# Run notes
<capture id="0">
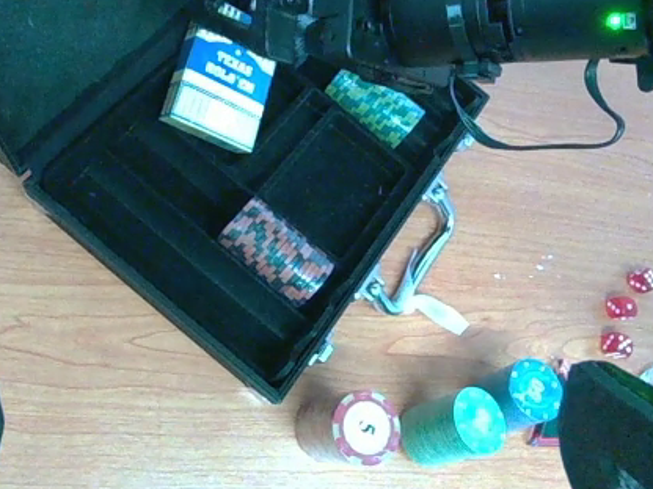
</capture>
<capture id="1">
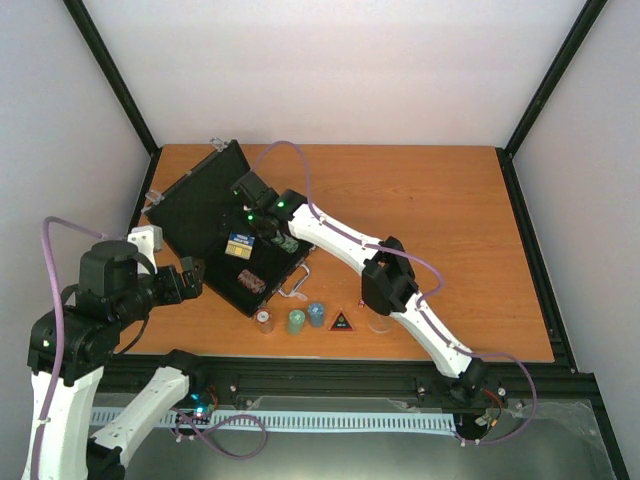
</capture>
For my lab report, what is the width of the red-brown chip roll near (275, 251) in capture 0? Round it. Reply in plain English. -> Something like 4 centimetres.
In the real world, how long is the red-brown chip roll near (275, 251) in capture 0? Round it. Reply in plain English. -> About 7 centimetres.
